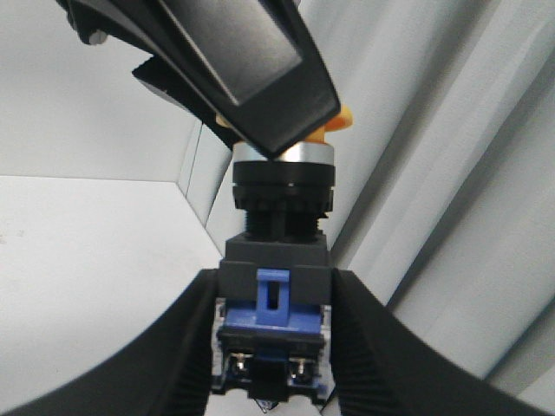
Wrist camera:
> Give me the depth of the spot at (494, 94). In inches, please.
15.1 in
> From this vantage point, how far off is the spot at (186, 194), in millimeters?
880 mm
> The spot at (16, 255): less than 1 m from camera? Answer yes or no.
Yes
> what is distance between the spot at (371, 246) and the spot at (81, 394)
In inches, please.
17.8 in
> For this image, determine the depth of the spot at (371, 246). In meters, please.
0.490 m
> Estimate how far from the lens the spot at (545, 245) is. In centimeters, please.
35.7 cm
